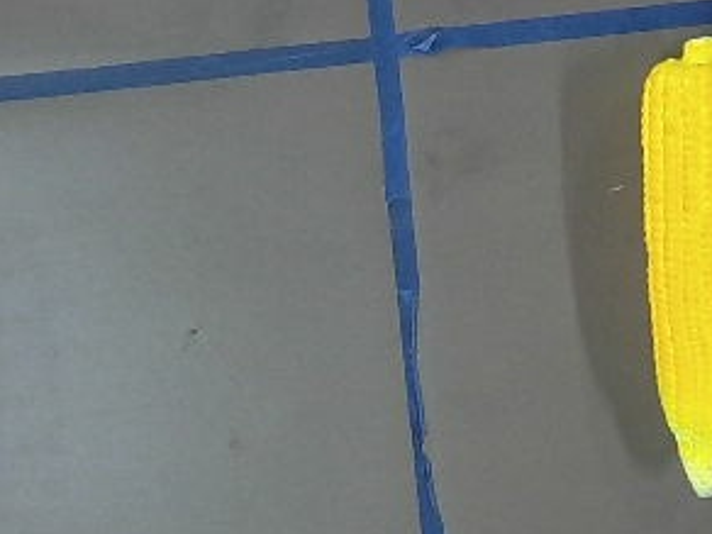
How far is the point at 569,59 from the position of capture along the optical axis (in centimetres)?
45.8

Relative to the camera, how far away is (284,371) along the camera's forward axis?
487mm

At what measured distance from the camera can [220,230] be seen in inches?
18.71

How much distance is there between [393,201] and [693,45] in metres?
0.135

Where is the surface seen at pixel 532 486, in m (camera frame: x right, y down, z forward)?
(0.078, 0.097, 0.494)

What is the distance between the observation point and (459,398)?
1.598 feet

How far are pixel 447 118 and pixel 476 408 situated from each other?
0.412 ft

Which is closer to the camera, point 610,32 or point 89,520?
point 610,32

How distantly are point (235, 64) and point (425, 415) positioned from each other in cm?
16.8

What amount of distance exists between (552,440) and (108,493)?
0.638 feet

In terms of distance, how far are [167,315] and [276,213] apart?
0.064 metres

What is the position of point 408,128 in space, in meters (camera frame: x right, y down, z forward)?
(0.022, -0.057, 0.465)

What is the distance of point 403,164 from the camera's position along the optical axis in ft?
1.535

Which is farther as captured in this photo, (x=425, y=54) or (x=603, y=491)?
(x=603, y=491)

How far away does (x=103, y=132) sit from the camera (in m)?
0.469

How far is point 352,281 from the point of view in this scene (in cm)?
47.8

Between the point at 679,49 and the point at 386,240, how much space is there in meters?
0.143

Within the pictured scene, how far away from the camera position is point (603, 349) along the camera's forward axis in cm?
48.1

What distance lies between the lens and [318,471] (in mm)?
495

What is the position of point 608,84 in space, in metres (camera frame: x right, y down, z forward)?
(0.103, -0.075, 0.459)

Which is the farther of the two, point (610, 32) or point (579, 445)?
point (579, 445)
